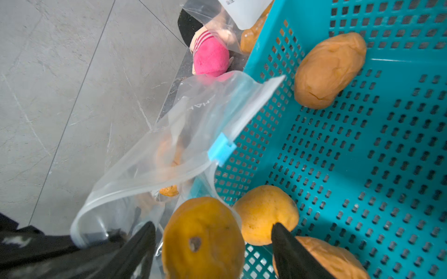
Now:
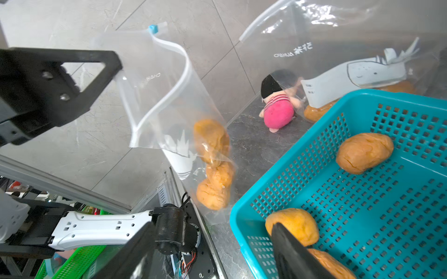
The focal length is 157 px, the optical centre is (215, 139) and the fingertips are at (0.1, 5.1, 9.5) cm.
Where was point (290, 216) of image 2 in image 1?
[256, 206]
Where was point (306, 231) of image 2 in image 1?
[281, 219]
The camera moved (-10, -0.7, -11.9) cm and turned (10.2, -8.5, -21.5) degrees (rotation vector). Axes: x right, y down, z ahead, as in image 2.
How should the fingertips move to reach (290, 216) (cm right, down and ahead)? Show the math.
Same point in image 1: (256, 206)
Lens distortion: small
Without the rotation = (256, 206) rotated by (-10.2, 8.5, 21.5) degrees = (250, 263)
Disparity in y = 263 - 216 = 47 px
Pixels from centre = 263 - 139 = 124 px
Depth = (focal length * move down - pixels from centre * move ahead) / disparity = (157 * (-0.7) - 124 * (-11.9)) / 47 = (-109.9 - (-1475.6)) / 47 = 1365.7 / 47 = 29.1 cm
Right of the camera: about 14.1 cm
Down from the camera: about 13.3 cm
Offset = (right, down, depth) - fingertips = (14.1, 13.3, 29.1) - (0.1, 5.1, 9.5) = (14.0, 8.2, 19.6) cm
Between the fingers? no
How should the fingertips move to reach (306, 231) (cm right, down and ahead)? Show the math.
Same point in image 1: (281, 219)
Lens distortion: small
Without the rotation = (281, 219) rotated by (-10.2, 8.5, 21.5) degrees = (273, 294)
Disparity in y = 294 - 231 = 63 px
Pixels from centre = 294 - 139 = 155 px
Depth = (focal length * move down - pixels from centre * move ahead) / disparity = (157 * (-0.7) - 155 * (-11.9)) / 63 = (-109.9 - (-1844.5)) / 63 = 1734.6 / 63 = 27.5 cm
Right of the camera: about 16.1 cm
Down from the camera: about 15.0 cm
Offset = (right, down, depth) - fingertips = (16.1, 15.0, 27.5) - (0.1, 5.1, 9.5) = (16.0, 9.9, 18.0) cm
Between the fingers? no
